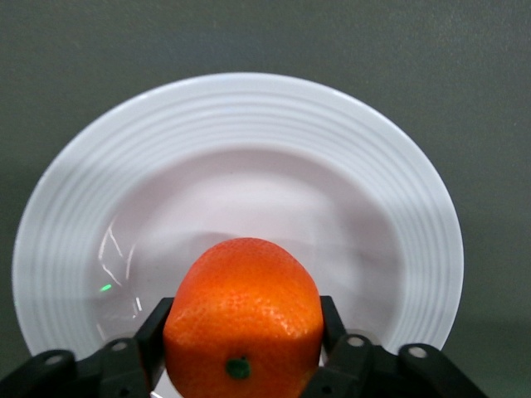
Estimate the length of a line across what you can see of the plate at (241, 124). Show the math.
Real size: about 20.3 cm
Opposite edges: (22, 219), (454, 210)
Apparent size = sqrt((454 - 22)^2 + (219 - 210)^2) = 432 px
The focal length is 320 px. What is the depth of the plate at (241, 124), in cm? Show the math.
Depth = focal length * real size / apparent size = 320 * 20.3 / 432 = 15.0 cm
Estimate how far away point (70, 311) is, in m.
0.158
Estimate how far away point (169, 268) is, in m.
0.173
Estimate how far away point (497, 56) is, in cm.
16.2
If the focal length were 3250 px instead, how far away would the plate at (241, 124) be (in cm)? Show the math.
Depth = focal length * real size / apparent size = 3250 * 20.3 / 432 = 152.7 cm
